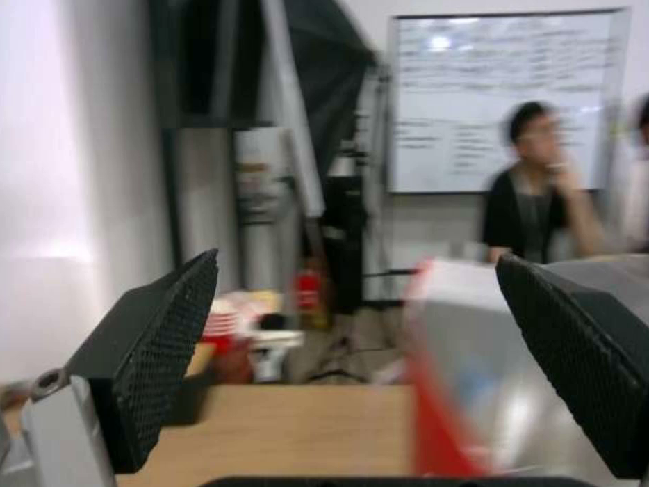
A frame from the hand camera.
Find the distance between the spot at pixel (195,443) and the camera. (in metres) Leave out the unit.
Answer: 0.580
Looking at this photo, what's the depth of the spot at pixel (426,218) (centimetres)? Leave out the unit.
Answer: 264.7
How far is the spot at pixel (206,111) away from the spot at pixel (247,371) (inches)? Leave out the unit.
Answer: 24.6
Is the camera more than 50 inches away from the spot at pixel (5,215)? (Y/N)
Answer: N
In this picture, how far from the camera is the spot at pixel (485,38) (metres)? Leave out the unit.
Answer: 2.187
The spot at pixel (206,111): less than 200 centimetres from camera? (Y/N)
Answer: Y
